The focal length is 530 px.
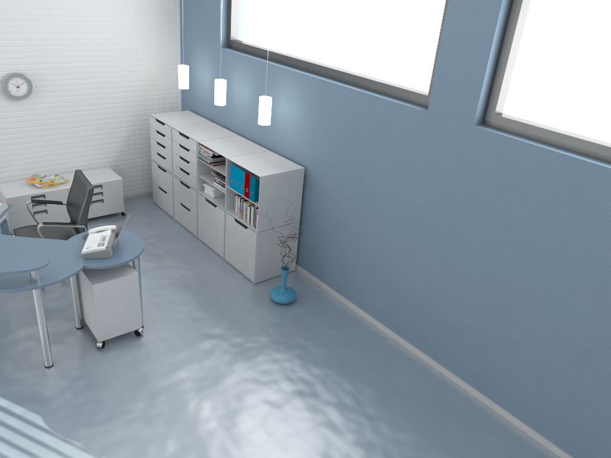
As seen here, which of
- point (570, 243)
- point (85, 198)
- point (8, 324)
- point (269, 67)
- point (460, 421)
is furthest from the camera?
point (269, 67)

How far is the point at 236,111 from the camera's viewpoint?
5.85m

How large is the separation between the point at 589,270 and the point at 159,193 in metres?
4.96

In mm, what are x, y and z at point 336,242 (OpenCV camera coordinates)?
(297, 127, 5017)

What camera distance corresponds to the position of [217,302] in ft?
16.2

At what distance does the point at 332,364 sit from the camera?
4.30 metres

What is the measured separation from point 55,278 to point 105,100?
3.12 meters

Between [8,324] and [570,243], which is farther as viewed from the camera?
[8,324]

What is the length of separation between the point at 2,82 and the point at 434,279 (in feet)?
15.5

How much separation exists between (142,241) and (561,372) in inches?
127

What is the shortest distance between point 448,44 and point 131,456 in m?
3.43

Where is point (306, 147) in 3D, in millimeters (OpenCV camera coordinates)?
(9, -783, 5053)

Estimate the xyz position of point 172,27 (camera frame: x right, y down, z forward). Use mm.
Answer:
(-1591, -2413, 6341)

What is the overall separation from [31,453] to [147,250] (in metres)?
2.65

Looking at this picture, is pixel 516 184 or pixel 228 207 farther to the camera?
pixel 228 207

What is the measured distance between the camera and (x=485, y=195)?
3668 millimetres

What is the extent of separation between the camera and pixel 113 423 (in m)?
3.57

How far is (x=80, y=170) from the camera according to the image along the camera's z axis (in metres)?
5.06

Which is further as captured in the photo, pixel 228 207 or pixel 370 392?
pixel 228 207

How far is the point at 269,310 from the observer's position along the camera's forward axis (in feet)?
16.1

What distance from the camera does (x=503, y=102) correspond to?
358 centimetres

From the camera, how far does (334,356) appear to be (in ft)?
14.4

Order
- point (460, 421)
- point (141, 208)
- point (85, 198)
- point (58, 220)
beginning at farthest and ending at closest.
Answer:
point (141, 208), point (58, 220), point (85, 198), point (460, 421)
